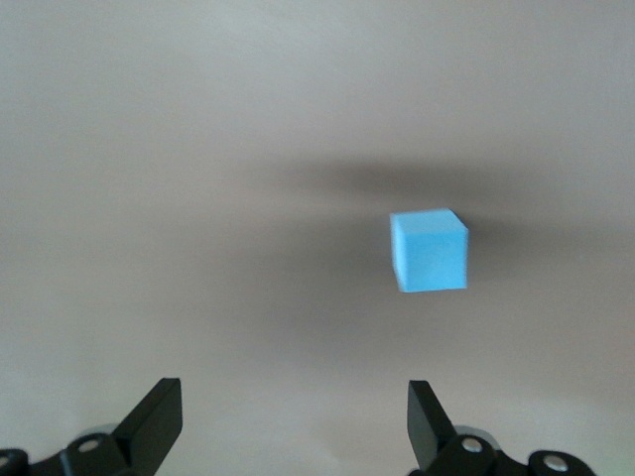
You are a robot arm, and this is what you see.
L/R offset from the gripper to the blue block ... Right by 10.6 cm.
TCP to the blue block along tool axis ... 18.1 cm.
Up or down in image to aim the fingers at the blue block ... Up.
